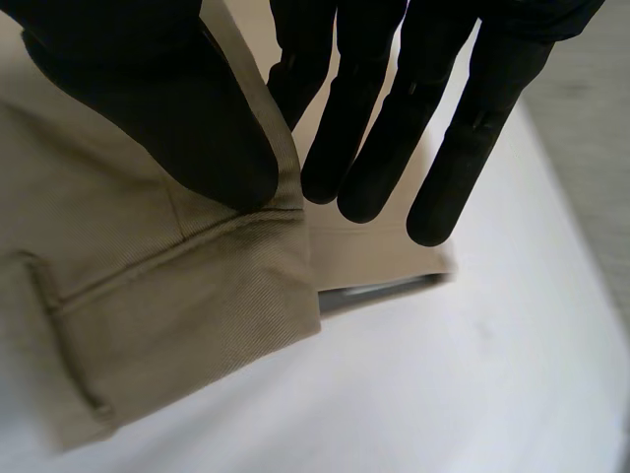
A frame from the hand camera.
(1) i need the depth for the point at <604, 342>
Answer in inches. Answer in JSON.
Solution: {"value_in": 21.4}
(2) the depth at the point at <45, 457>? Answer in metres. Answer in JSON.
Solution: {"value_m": 0.147}
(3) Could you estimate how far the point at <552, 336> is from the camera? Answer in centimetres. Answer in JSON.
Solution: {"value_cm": 44.1}
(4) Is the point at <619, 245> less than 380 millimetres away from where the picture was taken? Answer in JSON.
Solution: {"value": false}
